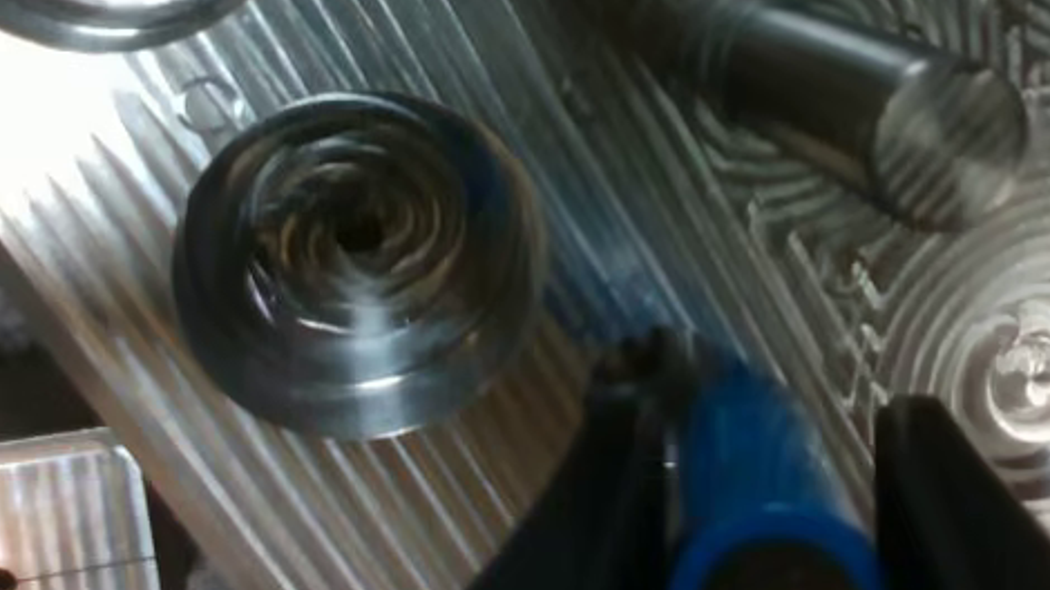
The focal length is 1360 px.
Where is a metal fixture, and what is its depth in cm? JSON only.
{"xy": [358, 267], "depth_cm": 16.3}
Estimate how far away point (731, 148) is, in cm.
16.5
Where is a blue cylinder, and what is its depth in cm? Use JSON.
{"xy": [776, 544], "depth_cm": 9.1}
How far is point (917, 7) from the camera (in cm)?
16.8
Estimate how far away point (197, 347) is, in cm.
15.3
